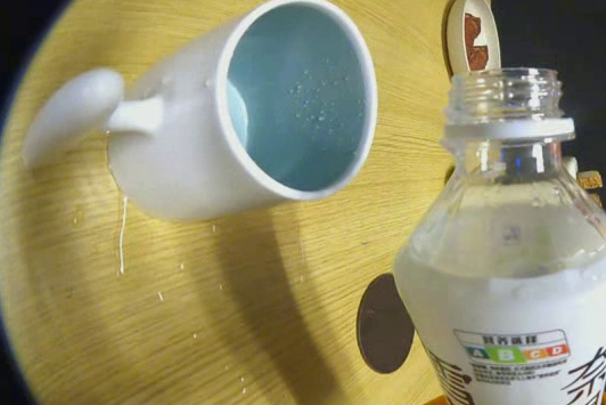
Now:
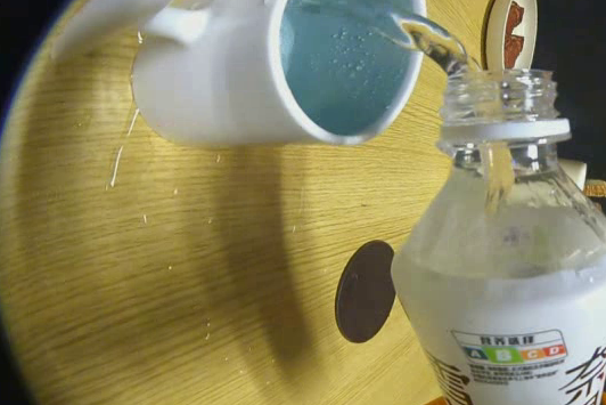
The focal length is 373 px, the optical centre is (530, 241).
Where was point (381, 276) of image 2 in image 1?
[395, 308]
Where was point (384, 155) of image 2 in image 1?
[373, 191]
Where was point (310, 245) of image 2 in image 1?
[320, 292]
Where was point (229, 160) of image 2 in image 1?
[225, 227]
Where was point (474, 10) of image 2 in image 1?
[429, 30]
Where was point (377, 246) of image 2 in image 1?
[386, 280]
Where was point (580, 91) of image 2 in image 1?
hidden
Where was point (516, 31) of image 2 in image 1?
[477, 42]
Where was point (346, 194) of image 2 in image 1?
[344, 236]
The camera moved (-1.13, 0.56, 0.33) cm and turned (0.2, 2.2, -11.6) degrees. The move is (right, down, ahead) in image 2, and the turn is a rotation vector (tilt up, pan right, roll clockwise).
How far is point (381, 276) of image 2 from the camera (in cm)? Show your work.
Match in image 1: (395, 308)
Lens distortion: too large to triangulate
Estimated depth ≈ 35.8 cm
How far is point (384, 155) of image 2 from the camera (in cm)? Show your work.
Match in image 1: (373, 191)
Lens distortion: too large to triangulate
Estimated depth ≈ 31.8 cm
